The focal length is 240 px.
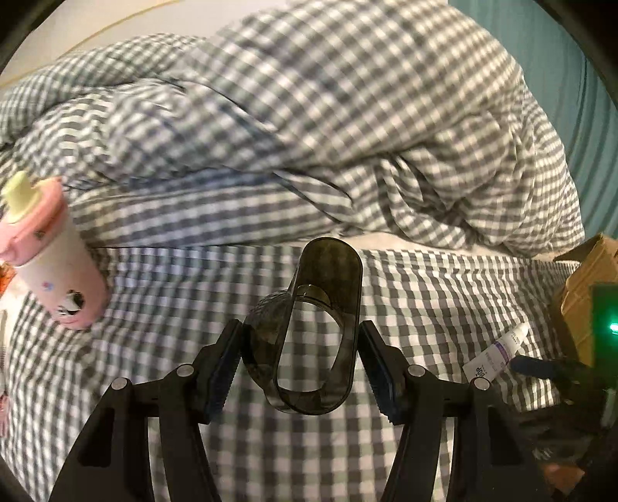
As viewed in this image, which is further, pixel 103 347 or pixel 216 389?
pixel 103 347

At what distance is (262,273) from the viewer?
218 millimetres

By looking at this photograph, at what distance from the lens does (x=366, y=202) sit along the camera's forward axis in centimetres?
25.1

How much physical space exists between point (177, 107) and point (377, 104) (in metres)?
0.170

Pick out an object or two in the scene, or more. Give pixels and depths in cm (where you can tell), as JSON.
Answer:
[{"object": "cardboard box", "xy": [583, 286]}, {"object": "dark translucent plastic holder", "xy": [328, 294]}, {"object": "pale green lid", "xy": [21, 195]}, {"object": "bunched checked duvet", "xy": [309, 135], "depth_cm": 18.1}, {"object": "teal wall", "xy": [579, 97]}]

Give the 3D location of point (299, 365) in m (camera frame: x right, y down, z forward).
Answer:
(0.000, 0.075, 0.167)

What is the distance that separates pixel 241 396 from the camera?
0.146 m

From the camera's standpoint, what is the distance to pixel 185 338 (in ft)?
0.561

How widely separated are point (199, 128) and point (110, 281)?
0.192 metres

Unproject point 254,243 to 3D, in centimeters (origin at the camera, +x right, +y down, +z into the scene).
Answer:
(-4.7, -2.2, 24.3)

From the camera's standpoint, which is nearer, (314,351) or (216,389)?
(216,389)

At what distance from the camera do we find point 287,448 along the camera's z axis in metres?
0.123

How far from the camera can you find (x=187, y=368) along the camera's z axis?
2.86 inches

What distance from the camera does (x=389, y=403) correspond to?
0.220 ft

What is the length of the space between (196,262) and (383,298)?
185 millimetres

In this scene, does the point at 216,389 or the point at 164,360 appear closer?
the point at 216,389

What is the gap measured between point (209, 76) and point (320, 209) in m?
0.168

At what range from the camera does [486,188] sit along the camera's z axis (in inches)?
7.94
